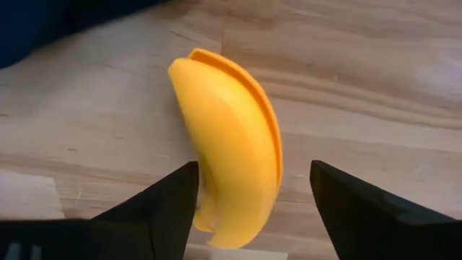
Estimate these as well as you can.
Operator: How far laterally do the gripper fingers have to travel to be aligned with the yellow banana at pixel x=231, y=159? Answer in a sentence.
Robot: The lateral shift required before the jaws line up with the yellow banana at pixel x=231, y=159 is 1.2cm left.
